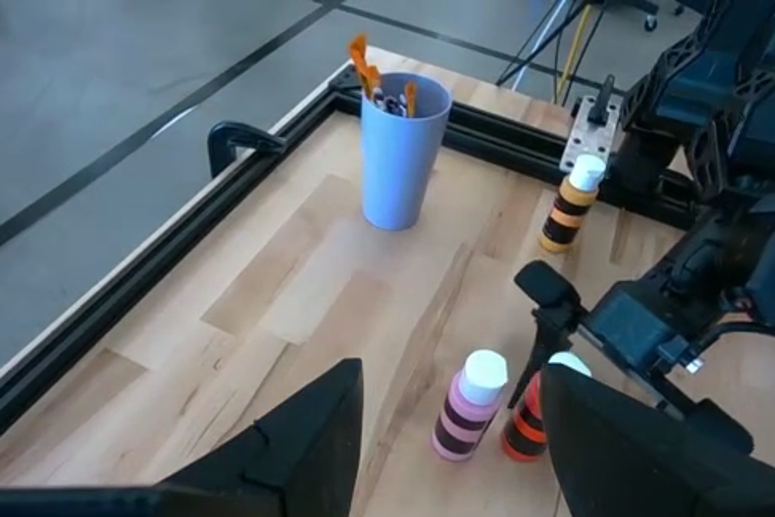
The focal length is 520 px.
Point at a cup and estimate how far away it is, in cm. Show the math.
Position in the image: (404, 147)
Endpoints: (362, 143), (435, 159)
Size in the image = sqrt((435 - 362)^2 + (159 - 143)^2) = 75 px
Real size ≈ 6.5 cm
Distance = focal length * real size / size in the image = 520 * 6.5 / 75 = 45.1 cm
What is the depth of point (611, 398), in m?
0.086
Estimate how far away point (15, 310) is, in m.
1.358
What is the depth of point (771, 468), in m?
0.064
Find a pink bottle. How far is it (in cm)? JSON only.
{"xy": [471, 406], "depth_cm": 31.2}
